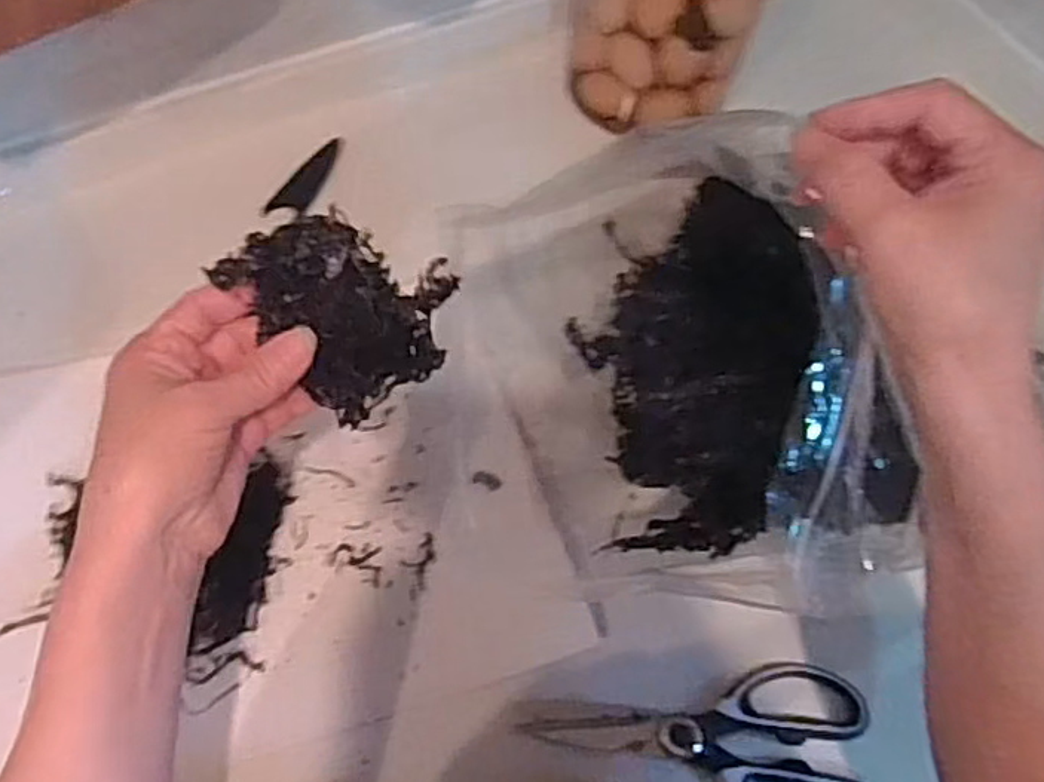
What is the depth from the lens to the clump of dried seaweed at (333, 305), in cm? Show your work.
Opposite edges: (282, 222), (423, 383)
Actual size parallel to the image plane ~ 8.5 cm
Size in the image = sqrt((423 - 282)**2 + (383 - 222)**2) = 214 px
Focal length ~ 910 px
Distance = focal length * actual size / size in the image = 910 * 8.5 / 214 = 36.1 cm
